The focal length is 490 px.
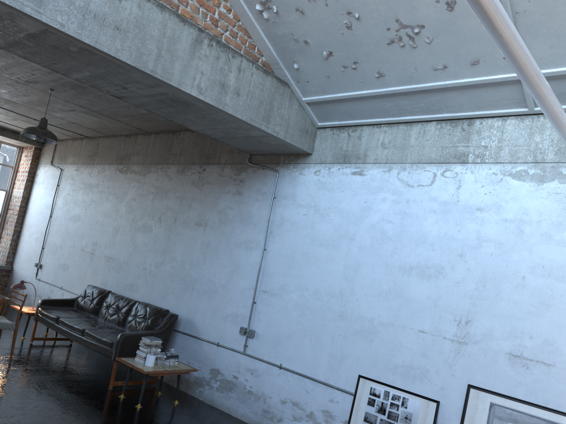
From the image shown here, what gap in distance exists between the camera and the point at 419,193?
5.17 meters

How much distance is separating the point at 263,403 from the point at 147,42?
13.9 feet

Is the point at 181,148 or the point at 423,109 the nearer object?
the point at 423,109

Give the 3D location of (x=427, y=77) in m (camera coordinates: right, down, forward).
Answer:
(1.42, -1.33, 4.82)

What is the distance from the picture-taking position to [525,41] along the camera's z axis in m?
4.05

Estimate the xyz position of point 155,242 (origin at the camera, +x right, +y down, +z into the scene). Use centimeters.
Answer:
(-208, 50, 801)

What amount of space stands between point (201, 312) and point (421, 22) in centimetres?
471

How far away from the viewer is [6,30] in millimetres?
3997

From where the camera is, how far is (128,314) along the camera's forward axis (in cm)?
748

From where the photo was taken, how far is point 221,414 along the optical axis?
617cm

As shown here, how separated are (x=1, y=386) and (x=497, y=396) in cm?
535

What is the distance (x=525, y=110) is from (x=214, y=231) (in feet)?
14.2

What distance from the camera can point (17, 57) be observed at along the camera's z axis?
6090 millimetres

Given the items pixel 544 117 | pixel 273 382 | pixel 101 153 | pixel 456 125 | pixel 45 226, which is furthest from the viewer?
pixel 45 226

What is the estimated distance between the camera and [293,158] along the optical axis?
21.1 feet

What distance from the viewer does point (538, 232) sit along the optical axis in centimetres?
436

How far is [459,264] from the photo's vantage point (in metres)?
4.74

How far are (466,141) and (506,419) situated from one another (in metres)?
2.61

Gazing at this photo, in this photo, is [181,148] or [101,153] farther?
[101,153]

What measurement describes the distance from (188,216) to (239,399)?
9.35 feet

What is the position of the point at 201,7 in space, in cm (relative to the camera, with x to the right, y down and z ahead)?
(-82, -205, 492)

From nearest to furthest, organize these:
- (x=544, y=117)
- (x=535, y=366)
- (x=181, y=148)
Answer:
(x=535, y=366) < (x=544, y=117) < (x=181, y=148)

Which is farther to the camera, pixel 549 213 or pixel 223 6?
pixel 223 6
